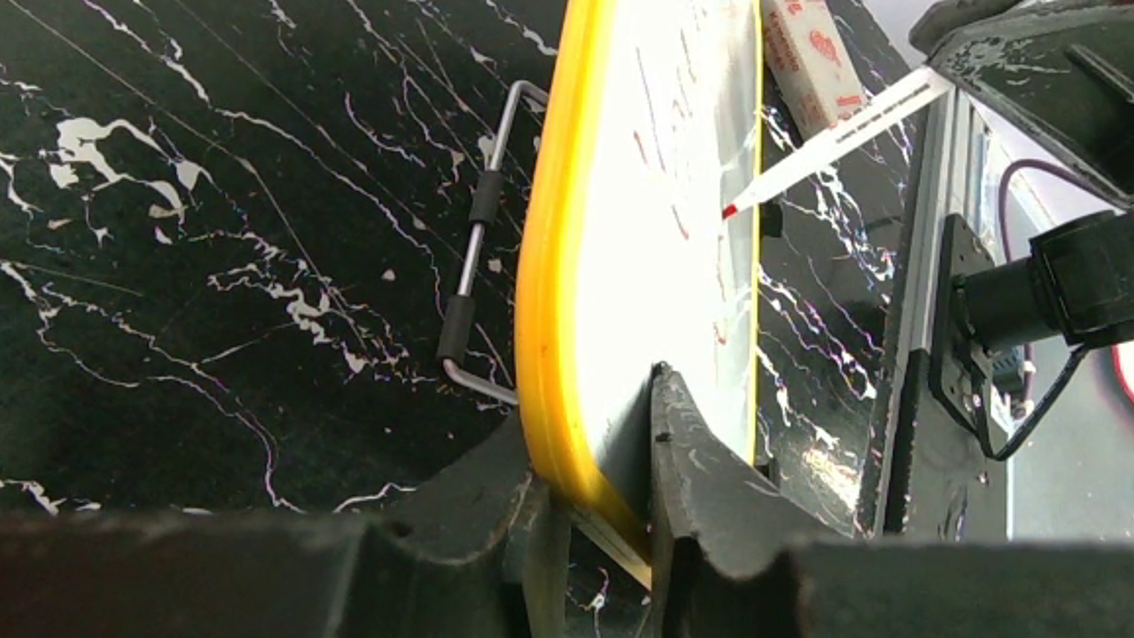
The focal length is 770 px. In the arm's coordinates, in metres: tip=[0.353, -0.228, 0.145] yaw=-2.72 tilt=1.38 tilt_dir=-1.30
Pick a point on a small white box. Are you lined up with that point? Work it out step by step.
Small white box: pixel (803, 48)
Where the gripper would land if lowered vertically: (333, 496)
Gap right in the image: about 0.257 m
Gap up in the image: about 0.332 m
Image right, in the arm's axes = (cos(yaw), sin(yaw)) = (cos(-2.72), sin(-2.72)) = (-0.912, -0.409)
Image up, in the arm's axes = (-sin(yaw), cos(yaw)) = (0.409, -0.912)
Move = gap right * image right + gap up * image up = 0.257 * (-0.912, -0.409) + 0.332 * (0.409, -0.912) = (-0.099, -0.408) m
Goal = tip + move = (0.353, -0.228) + (-0.099, -0.408) = (0.254, -0.636) m
Length of the move = sqrt((-0.099)^2 + (-0.408)^2) = 0.420 m
Lined up (within 0.02 m)? 0.420 >= 0.02, so no
